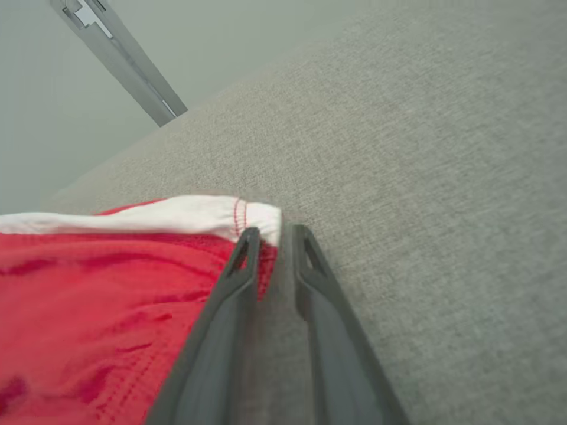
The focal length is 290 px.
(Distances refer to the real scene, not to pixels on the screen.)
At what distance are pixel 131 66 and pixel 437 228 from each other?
59.5 cm

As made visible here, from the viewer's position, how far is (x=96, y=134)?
57.8 centimetres

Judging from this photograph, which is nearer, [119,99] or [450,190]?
[450,190]

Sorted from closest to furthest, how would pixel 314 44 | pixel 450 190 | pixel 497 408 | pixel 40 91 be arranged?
pixel 497 408 → pixel 450 190 → pixel 314 44 → pixel 40 91

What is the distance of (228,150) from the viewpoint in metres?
0.185

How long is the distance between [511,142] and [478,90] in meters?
0.036

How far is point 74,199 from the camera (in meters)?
0.252

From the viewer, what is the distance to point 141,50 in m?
0.502

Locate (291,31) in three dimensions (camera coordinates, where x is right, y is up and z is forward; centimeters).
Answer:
(1.5, 33.3, 53.2)

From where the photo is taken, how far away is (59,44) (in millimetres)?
462

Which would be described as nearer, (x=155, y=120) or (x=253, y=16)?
(x=253, y=16)

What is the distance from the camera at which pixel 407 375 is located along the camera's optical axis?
0.080 m

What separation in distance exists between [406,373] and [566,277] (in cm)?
4.9

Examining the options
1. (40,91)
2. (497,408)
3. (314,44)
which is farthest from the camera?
(40,91)

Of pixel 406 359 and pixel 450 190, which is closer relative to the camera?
pixel 406 359

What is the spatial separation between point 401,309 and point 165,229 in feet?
0.324

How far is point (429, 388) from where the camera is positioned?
0.250ft

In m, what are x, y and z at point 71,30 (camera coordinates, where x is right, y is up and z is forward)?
(-0.354, 0.305, 0.453)

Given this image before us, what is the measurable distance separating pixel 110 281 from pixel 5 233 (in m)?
0.108

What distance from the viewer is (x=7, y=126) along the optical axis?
52.7cm

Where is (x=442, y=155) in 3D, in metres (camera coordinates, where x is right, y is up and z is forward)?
(0.062, 0.022, 0.117)

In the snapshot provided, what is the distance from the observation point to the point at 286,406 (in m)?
0.086

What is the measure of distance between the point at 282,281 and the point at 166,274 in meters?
0.050
